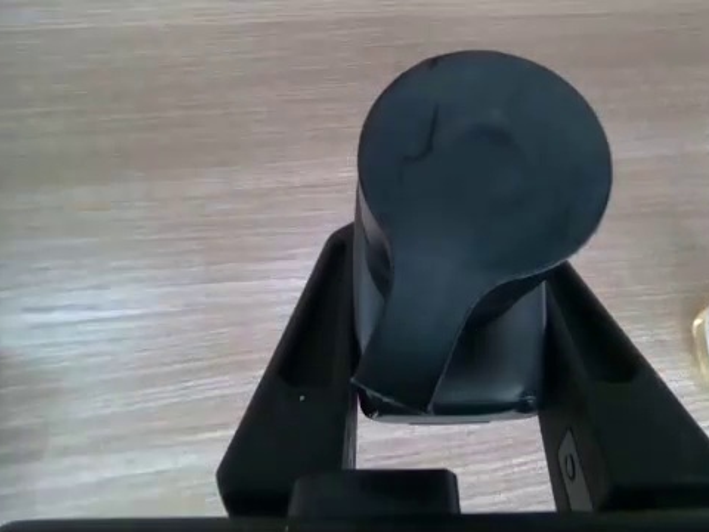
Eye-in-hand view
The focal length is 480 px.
How far is point (67, 302) from me, looking through this camera, in metres?
0.243 m
Tell me how far into the scene point (349, 203) sits, measured from the camera. (in metres)
0.266 m
depth from camera for point (12, 241)
(in metres)
0.247 m
Need depth of point (22, 265) from the camera. (in metres)
0.245 m
So how far away from us is point (216, 186) in this picture, in metres?
0.263 m
Along the viewing direction, how far away is point (48, 281), in metres?
0.244 m
Please report the distance between the lens and point (112, 414). (in metres)
0.232 m
